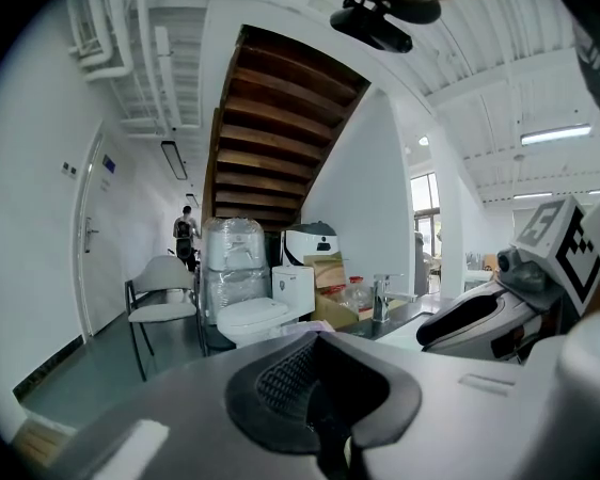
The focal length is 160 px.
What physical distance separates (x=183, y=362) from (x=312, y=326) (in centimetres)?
134.0

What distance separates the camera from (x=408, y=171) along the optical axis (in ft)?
3.72

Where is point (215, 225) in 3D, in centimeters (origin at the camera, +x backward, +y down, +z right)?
(-125.2, -12.3, -68.8)

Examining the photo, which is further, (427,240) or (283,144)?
(427,240)

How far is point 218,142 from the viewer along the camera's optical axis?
4.706 ft

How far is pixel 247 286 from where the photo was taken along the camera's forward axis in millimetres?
1298

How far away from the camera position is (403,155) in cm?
112.0

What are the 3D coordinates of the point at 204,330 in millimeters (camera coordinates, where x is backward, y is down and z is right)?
(-1117, 716, -798)

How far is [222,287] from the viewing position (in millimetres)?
1204

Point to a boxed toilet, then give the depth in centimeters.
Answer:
[254,312], 92.4 centimeters

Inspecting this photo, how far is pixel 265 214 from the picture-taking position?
8.133 ft

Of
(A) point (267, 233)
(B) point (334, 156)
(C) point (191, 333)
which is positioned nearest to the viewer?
(C) point (191, 333)

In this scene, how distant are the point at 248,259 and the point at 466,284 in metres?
2.28

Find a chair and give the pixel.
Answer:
(161, 300)

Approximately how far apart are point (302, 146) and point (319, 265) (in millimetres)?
1392

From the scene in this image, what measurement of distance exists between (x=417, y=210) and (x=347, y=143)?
5240mm

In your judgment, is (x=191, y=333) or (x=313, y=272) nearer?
(x=313, y=272)

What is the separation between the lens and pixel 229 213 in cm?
224.1

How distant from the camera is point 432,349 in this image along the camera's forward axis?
0.310 ft
